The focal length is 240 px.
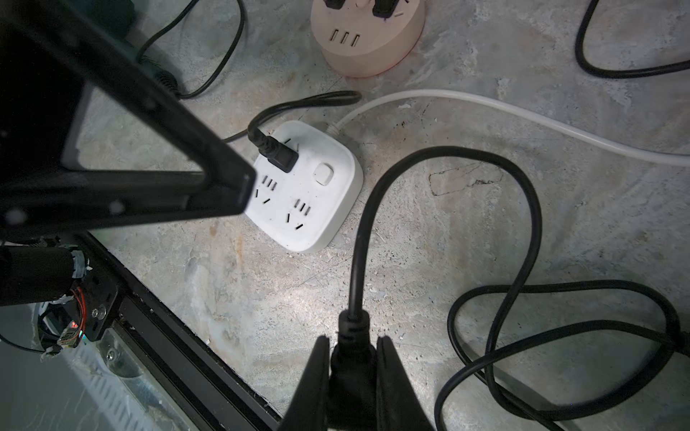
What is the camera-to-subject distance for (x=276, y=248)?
244 mm

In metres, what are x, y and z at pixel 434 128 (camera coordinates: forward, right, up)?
(0.217, 0.075, 0.070)

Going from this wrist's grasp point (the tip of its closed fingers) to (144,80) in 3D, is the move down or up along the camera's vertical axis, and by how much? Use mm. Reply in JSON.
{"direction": "up", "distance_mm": 82}

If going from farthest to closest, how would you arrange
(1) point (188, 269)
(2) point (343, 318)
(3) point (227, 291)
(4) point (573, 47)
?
(1) point (188, 269) → (3) point (227, 291) → (4) point (573, 47) → (2) point (343, 318)

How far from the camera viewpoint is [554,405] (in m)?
0.159

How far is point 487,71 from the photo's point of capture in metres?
0.211

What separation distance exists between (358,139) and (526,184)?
5.69 inches

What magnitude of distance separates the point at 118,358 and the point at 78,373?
6.8cm

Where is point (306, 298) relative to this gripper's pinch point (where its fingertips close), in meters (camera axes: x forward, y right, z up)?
(0.131, -0.042, -0.024)

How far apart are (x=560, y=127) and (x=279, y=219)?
23.3 centimetres

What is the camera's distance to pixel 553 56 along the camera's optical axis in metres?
0.198

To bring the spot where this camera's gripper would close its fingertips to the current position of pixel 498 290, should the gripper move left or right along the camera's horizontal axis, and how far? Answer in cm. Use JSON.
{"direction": "right", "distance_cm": 10.8}

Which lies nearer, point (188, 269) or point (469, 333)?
point (469, 333)

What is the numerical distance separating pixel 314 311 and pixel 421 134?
0.586 ft

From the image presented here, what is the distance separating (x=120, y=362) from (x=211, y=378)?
0.124m

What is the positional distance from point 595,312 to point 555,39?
0.654 feet

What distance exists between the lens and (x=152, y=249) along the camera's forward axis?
0.296 meters

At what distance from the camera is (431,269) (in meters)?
0.199

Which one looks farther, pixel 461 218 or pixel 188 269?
pixel 188 269

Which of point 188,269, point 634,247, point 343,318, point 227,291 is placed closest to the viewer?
point 343,318

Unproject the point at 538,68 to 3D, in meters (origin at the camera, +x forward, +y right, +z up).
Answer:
(0.199, 0.155, 0.111)

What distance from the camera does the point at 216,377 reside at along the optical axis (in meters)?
0.240

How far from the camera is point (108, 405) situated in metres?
0.269

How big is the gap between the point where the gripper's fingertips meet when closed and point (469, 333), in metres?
0.130

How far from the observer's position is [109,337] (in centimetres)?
28.5

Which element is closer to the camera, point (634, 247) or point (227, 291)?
point (634, 247)

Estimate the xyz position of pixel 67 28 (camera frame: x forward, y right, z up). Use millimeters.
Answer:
(52, -61, 37)
